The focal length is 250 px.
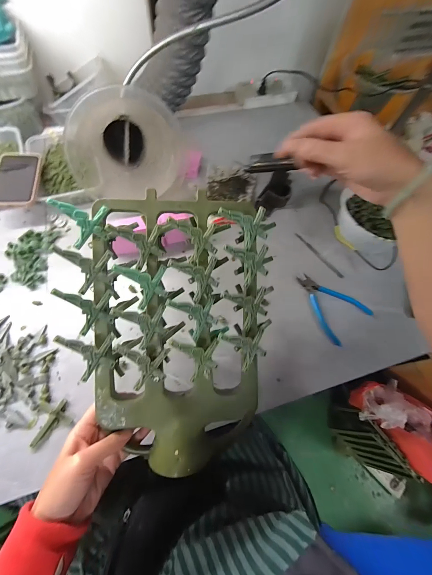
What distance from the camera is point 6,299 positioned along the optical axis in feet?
1.527

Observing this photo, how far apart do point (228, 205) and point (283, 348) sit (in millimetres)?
271

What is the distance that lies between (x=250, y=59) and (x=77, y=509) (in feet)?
3.524

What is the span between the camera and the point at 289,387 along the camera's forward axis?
0.411 m

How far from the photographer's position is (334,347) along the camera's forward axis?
1.450 ft

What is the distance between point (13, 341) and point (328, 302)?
1.872 feet

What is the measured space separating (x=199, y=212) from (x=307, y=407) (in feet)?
3.561

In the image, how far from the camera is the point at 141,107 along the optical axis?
517mm

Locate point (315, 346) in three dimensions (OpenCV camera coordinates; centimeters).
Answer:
(18.0, 10.7, 44.7)

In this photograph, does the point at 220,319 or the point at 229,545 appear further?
the point at 220,319

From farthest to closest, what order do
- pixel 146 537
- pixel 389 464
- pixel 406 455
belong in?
pixel 389 464 → pixel 406 455 → pixel 146 537

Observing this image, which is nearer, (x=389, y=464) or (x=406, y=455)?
(x=406, y=455)

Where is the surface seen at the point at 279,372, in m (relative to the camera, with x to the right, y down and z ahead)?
(0.108, 0.144, 0.419)

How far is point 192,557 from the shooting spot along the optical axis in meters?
0.302

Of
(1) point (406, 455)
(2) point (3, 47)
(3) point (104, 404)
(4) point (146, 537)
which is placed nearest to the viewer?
(3) point (104, 404)

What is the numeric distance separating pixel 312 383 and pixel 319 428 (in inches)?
32.98

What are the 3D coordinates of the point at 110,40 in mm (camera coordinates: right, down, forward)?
(-290, -682, 684)

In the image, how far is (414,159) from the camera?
0.231 m

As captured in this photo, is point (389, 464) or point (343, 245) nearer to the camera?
point (343, 245)

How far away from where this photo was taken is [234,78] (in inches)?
30.70

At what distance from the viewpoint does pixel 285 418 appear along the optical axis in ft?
3.641

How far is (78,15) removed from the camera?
0.630 metres

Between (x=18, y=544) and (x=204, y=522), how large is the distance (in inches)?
8.55
